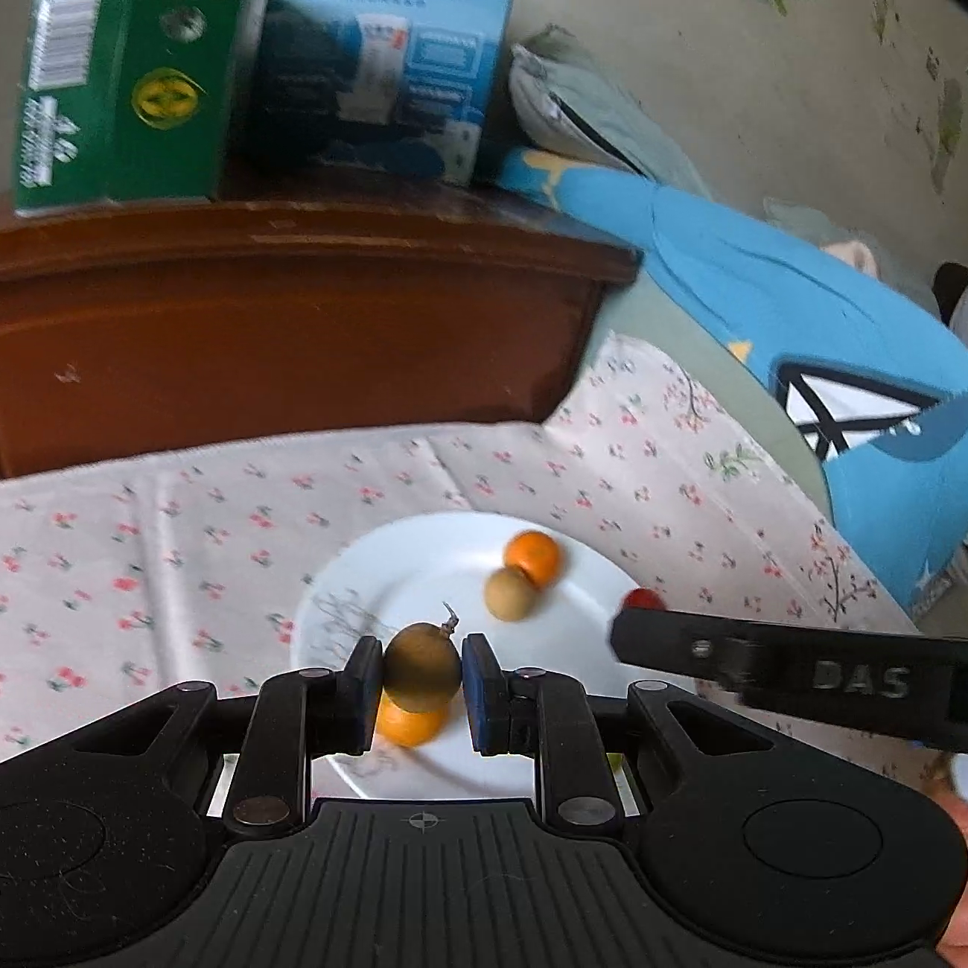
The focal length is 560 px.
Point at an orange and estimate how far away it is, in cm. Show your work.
Location: (534, 552)
Edge pixels: (511, 539), (559, 572)
Size in pixels = √((559 - 511)² + (572 - 539)²) = 58 px
Physical size ≈ 3.3 cm
Distance = focal length × physical size / size in pixels = 560 × 3.3 / 58 = 31.9 cm
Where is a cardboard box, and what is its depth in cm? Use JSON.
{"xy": [385, 86], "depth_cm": 41.3}
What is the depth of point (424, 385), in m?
0.399
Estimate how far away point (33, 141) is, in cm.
17.7
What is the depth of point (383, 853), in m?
0.051
